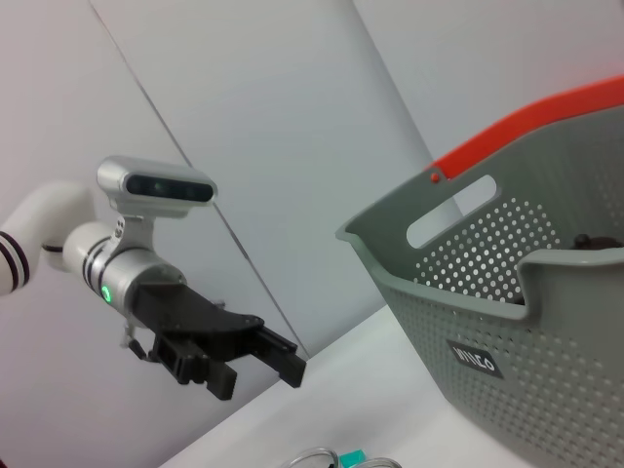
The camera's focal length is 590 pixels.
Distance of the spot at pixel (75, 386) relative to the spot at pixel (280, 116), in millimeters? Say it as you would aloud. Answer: Four hundred forty-two millimetres
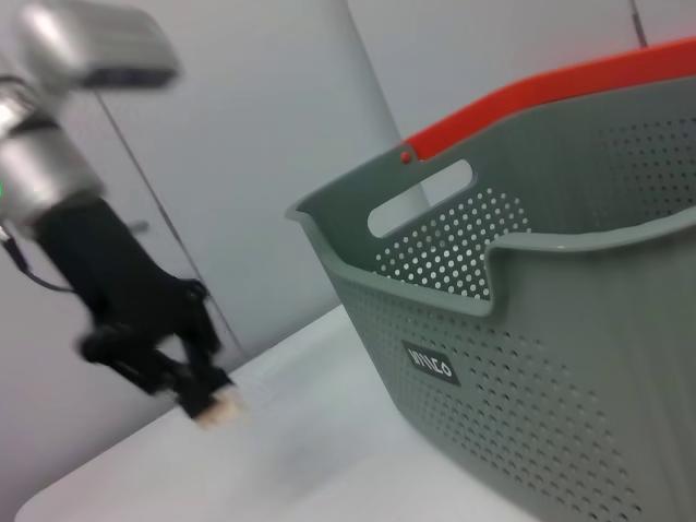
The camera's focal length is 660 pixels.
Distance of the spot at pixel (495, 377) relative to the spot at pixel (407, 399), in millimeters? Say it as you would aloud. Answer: One hundred sixty-four millimetres
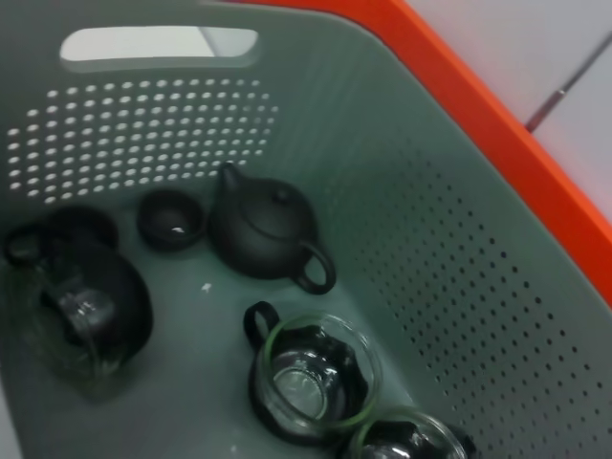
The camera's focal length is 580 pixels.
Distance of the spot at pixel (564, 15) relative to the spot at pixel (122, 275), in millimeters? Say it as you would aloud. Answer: Two hundred fifty-five millimetres
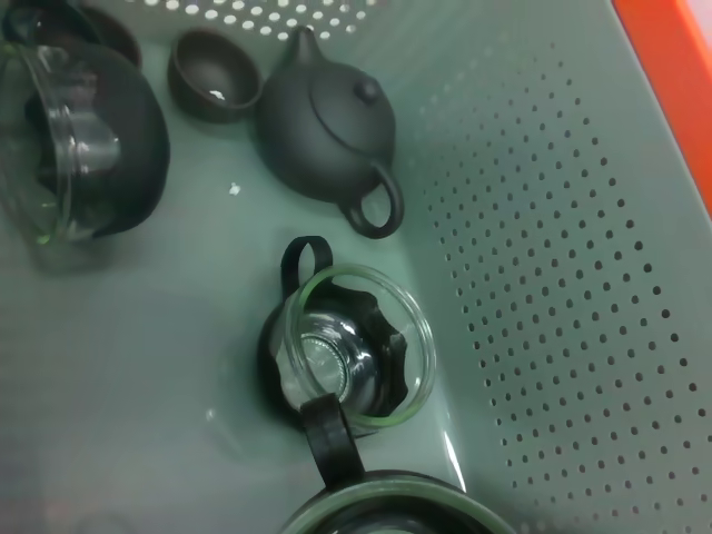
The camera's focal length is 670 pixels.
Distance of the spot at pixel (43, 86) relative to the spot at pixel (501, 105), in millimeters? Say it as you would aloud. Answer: Two hundred two millimetres
